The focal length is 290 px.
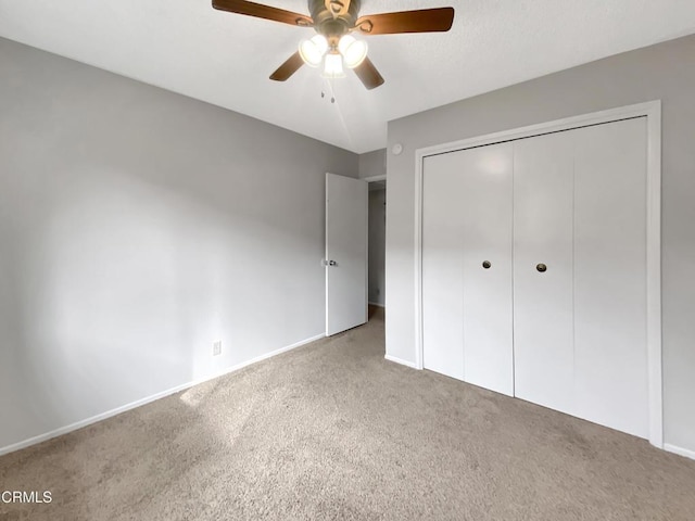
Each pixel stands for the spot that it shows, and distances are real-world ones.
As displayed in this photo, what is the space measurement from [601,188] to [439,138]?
1.19m

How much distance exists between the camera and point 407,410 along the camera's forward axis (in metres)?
2.01

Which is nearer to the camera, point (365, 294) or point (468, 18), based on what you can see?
point (468, 18)

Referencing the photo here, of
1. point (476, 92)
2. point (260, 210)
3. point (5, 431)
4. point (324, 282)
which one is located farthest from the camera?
point (324, 282)

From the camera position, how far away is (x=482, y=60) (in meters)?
1.80

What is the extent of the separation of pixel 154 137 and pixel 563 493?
323 centimetres

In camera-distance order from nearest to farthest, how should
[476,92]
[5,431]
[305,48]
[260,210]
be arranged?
[305,48]
[5,431]
[476,92]
[260,210]

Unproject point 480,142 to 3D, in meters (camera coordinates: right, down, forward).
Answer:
(1.05, -0.93, 2.25)

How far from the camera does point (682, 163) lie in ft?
5.15

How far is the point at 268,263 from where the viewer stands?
282cm

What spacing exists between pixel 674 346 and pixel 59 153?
3767 millimetres

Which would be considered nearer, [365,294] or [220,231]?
[220,231]

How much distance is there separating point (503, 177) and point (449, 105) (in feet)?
2.55

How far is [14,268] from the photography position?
5.26 feet

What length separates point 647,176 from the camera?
5.46 feet

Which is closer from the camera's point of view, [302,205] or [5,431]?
[5,431]

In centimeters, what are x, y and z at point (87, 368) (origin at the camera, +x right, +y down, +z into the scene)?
(-167, 70, 184)

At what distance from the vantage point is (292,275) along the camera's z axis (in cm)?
305

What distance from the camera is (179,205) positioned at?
2.22 m

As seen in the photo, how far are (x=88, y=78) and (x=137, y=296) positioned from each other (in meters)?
1.44

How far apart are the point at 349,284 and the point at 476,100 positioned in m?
2.32

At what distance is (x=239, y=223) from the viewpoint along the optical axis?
8.46 feet

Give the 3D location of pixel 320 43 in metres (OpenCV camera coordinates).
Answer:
(-0.13, -1.03, 1.36)
